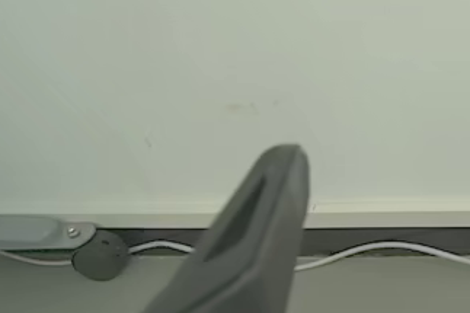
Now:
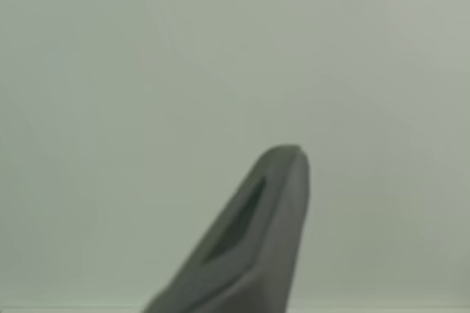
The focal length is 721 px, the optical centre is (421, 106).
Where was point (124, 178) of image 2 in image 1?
[399, 112]
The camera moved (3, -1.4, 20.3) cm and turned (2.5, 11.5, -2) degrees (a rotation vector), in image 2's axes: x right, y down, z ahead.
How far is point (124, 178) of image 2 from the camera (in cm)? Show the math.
Same point in image 1: (399, 112)
Lens distortion: small
With the camera's turn undone = (399, 112) rotated by (-2.5, -11.5, 2) degrees = (250, 141)
Disparity in x = 250 - 124 = 126 px
Pixels from centre = 250 - 421 = -171 px
Depth = (focal length × move right - pixels from centre × move ahead) / disparity = (721 × 3 - (-171) × 20.3) / 126 = (2163 - (-3471.3)) / 126 = 5634.3 / 126 = 44.7 cm
